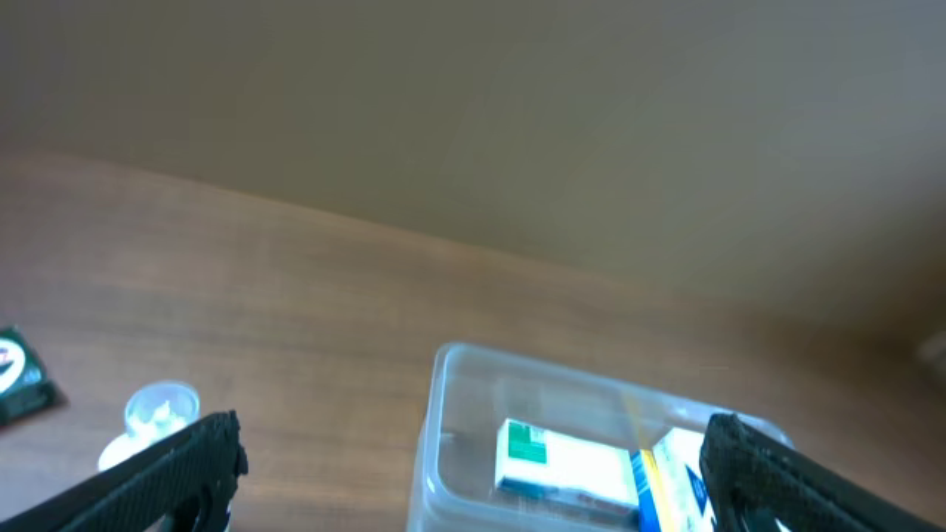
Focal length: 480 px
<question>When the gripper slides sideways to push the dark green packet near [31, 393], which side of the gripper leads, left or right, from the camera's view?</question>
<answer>left</answer>
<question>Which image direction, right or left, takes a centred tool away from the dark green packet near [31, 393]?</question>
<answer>right</answer>
